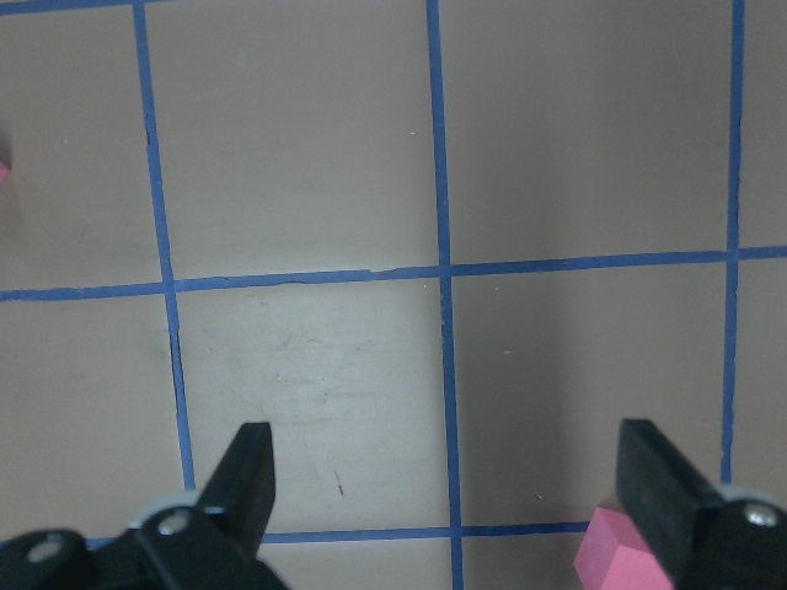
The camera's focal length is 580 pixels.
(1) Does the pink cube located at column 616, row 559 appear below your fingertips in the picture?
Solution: Yes.
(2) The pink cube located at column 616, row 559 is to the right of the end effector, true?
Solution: yes
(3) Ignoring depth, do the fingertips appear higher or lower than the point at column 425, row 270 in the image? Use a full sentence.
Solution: The fingertips are lower in the image.
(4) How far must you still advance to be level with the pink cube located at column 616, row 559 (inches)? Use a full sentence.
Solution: The remaining forward travel before the fingers are even with the pink cube located at column 616, row 559 is 10.0 in.
